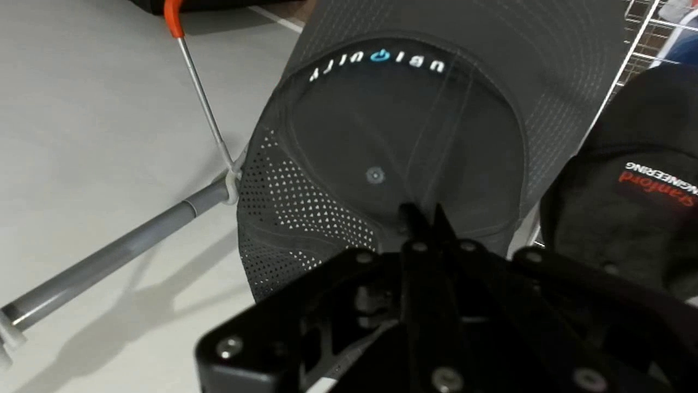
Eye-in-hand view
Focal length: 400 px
Guess how far point (x=164, y=225) is from the lens.
476mm
quick q: point (x=614, y=168) under 240mm from the cam?
no
Tell me the distance from the camera to point (x=193, y=182).
762mm
point (x=194, y=317) vs point (x=328, y=348), which is further away
point (x=194, y=317)
Please report the distance between the lens and point (x=43, y=353).
470mm
Can you tell how far point (x=182, y=37) is from the camera?
474mm
How far is it from point (x=193, y=182) over to point (x=614, y=168)?
671mm
Work out how far point (x=328, y=348) is from point (x=43, y=353).
526mm
